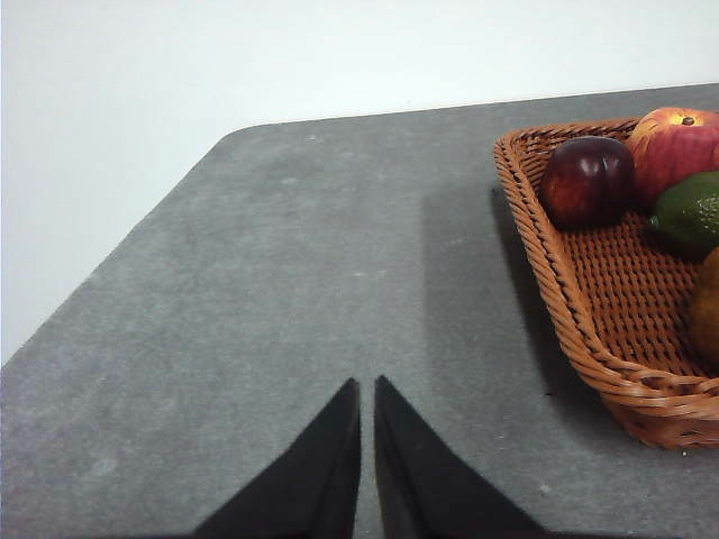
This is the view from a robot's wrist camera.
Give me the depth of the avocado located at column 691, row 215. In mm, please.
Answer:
About 307mm
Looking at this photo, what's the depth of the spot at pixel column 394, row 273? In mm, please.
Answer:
About 378mm
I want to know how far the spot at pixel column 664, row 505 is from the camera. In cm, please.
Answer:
About 21.0cm
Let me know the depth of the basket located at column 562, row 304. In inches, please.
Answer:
About 9.1in
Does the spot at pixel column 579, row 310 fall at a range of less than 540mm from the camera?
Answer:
Yep
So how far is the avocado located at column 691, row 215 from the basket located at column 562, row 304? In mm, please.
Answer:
About 139mm
